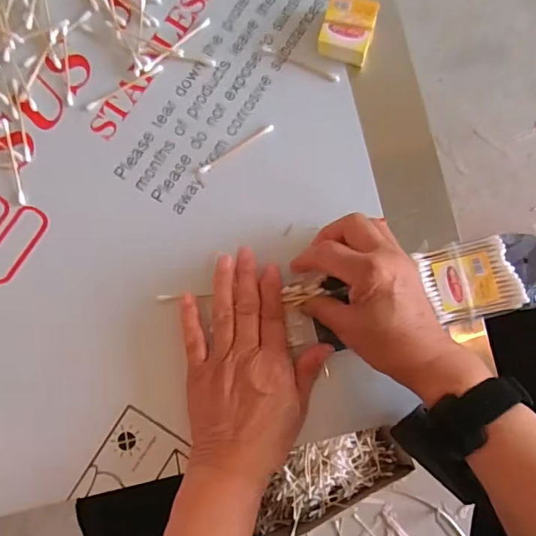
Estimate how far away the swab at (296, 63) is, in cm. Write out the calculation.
Edges: (261, 48), (340, 80)
True size ≈ 7.3 cm
Size in the image = sqrt((340 - 261)^2 + (80 - 48)^2) = 85 px
Focal length ≈ 490 px
Depth = focal length * true size / size in the image = 490 * 7.3 / 85 = 42.1 cm
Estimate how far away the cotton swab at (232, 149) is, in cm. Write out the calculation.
Edges: (197, 174), (273, 124)
True size ≈ 7.5 cm
Size in the image = sqrt((273 - 197)^2 + (174 - 124)^2) = 91 px
Depth = focal length * true size / size in the image = 490 * 7.5 / 91 = 40.4 cm
